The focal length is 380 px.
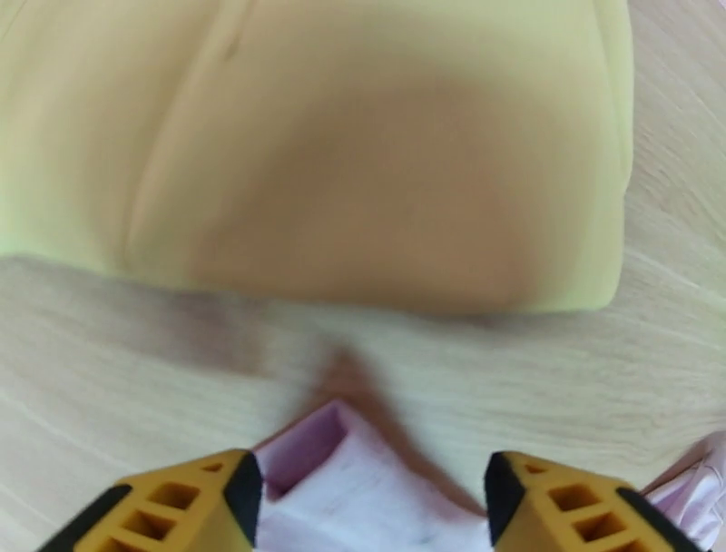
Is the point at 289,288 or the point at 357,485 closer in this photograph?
the point at 289,288

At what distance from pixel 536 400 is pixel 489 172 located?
3.44 inches

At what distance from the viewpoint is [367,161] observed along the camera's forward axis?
2.95 inches

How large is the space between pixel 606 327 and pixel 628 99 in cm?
8.9

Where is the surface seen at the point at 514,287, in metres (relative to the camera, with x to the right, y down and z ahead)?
(0.037, 0.001, 0.092)

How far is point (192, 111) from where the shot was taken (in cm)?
6.4

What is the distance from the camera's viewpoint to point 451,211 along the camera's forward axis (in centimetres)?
8.3

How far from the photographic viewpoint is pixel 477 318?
0.116 meters

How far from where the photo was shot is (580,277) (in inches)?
3.79

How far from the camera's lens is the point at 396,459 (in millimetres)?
124

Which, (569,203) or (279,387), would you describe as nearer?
(569,203)

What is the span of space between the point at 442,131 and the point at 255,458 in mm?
88

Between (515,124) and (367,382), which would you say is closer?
(515,124)

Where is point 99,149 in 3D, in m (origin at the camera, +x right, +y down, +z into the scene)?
(-0.059, -0.029, 0.063)

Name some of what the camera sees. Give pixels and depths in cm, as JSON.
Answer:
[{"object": "tan cloth", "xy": [364, 155], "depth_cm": 7.4}]

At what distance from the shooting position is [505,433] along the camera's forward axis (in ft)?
0.414

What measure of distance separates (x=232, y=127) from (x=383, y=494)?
0.129m

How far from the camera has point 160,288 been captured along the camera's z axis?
0.345ft
